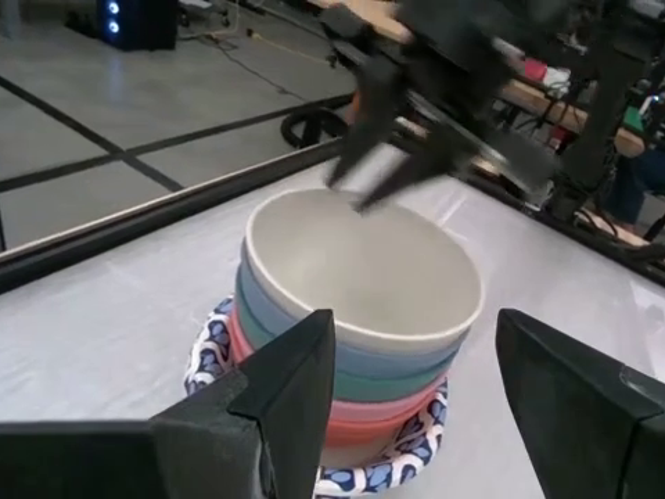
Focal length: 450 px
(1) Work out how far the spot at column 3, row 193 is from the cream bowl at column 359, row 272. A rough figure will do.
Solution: about 188 cm
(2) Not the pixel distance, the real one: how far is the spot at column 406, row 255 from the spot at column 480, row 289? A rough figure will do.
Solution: about 6 cm
